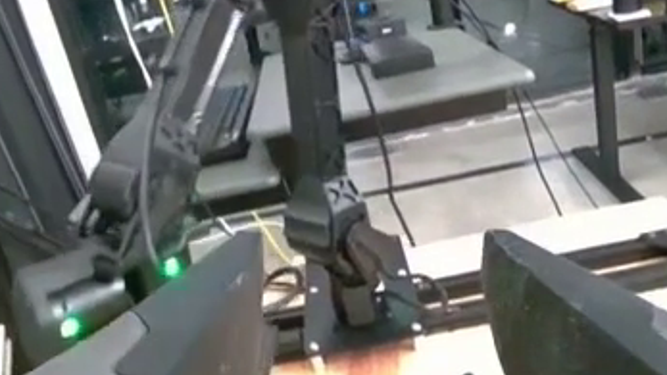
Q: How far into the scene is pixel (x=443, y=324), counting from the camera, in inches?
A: about 26 in
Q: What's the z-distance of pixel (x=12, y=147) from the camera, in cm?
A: about 298 cm
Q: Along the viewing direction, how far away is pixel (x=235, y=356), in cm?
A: about 8 cm
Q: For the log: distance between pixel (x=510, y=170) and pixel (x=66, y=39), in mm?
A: about 2471 mm
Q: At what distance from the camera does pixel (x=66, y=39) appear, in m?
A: about 3.37 m
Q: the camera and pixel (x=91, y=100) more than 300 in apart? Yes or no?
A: no
